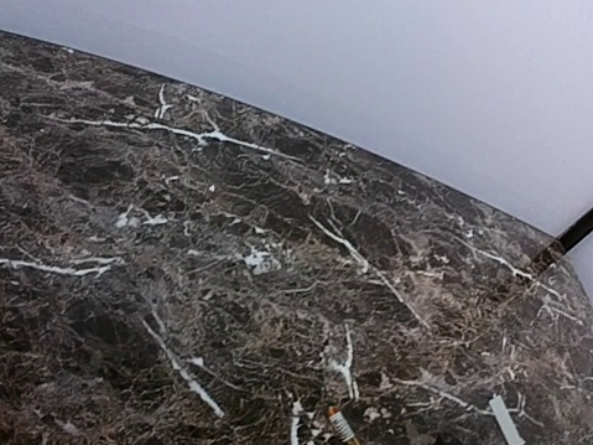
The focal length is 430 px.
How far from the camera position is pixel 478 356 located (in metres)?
0.42

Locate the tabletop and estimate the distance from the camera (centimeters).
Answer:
(92, 184), 32.7 centimeters

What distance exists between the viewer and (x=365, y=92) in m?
0.55

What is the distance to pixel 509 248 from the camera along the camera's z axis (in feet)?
2.06

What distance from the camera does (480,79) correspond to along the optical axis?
54.8cm

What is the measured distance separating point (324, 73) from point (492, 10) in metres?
0.24

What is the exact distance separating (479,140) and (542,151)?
14.4 cm

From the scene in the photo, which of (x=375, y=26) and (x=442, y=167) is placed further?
(x=442, y=167)

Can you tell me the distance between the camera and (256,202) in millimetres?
408

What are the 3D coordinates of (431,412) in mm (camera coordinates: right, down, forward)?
(120, 167, 338)

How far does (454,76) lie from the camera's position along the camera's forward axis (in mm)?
542

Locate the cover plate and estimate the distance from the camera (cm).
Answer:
(505, 422), 37.0 cm

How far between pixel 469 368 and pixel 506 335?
0.362 ft

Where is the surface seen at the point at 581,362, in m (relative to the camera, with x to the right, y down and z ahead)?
(0.439, 0.211, 0.527)

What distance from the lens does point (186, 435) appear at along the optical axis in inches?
9.26

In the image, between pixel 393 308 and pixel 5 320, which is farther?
pixel 393 308

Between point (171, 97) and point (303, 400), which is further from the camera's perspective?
point (171, 97)

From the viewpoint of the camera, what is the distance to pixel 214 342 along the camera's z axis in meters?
0.29

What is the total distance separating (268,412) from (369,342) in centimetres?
12.3

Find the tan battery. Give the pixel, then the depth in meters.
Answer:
(342,428), 0.281 meters
